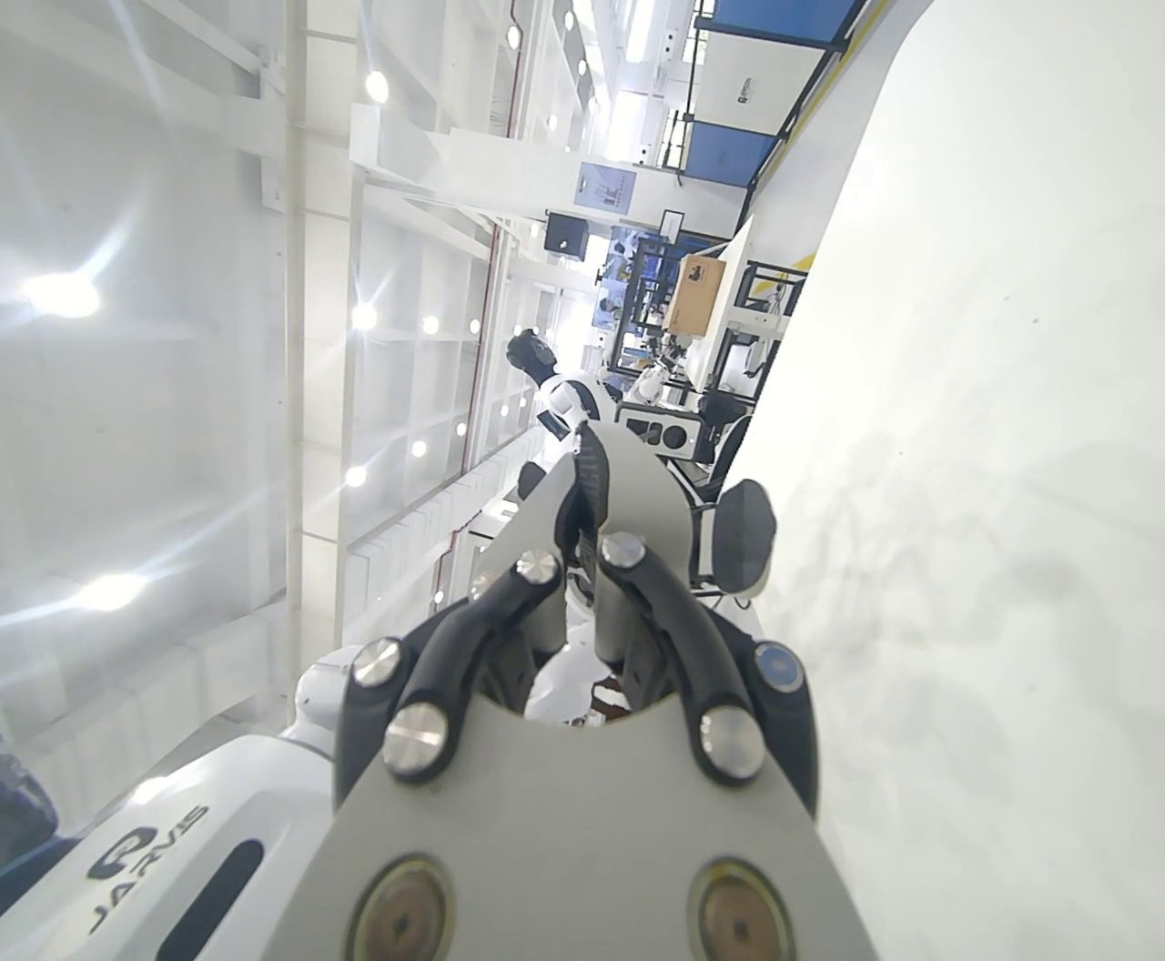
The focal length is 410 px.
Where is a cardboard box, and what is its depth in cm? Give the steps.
Pixel: (689, 311)
Endpoints: (683, 333), (705, 256)
Size in pixels = √((705 − 683)² + (333 − 256)²) = 80 px
Actual size ≈ 32.1 cm
Depth = focal length × actual size / size in pixels = 410 × 32.1 / 80 = 164.5 cm
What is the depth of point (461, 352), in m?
5.11
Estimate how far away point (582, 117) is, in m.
5.14
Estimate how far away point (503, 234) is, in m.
4.83
